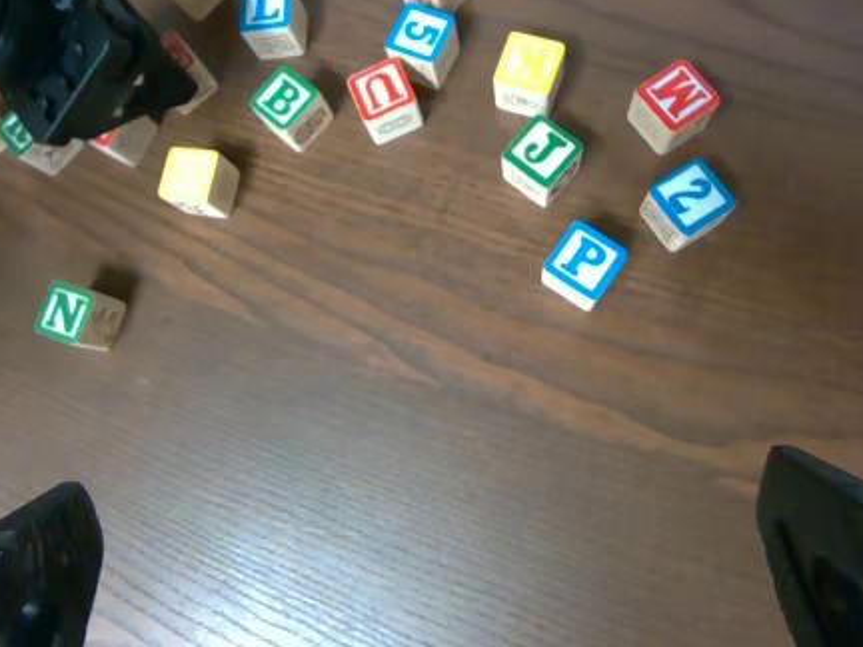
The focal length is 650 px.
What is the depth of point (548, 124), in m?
0.325
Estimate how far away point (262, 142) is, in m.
0.386
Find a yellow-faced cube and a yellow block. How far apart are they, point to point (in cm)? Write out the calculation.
Yellow-faced cube: pixel (200, 176), depth ≈ 35.3 cm
Yellow block: pixel (528, 70), depth ≈ 33.4 cm
Difference in the image plane ≈ 18.2 cm
Depth difference = 35.3 - 33.4 = 1.9 cm
Total distance = sqrt(difference in the image plane^2 + depth difference^2) = sqrt(18.2^2 + 1.9^2) = 18.3 cm
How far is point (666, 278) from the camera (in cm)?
33.0
